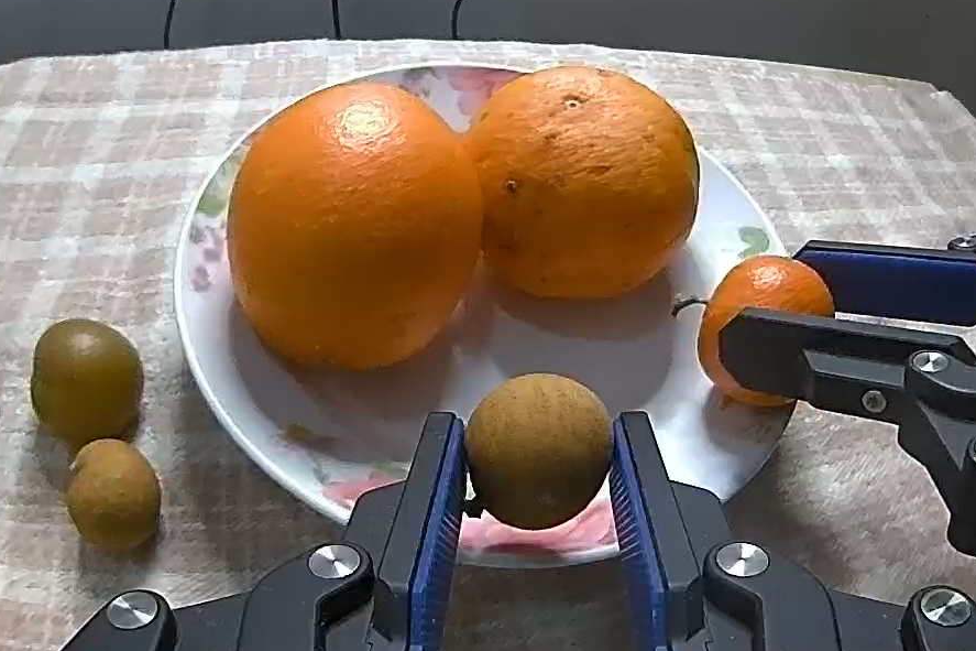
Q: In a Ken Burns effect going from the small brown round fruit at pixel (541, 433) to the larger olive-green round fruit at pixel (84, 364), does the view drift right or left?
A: left
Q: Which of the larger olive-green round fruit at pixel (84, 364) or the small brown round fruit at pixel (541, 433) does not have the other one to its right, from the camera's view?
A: the small brown round fruit
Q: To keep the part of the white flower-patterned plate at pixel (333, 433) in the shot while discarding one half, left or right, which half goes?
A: right
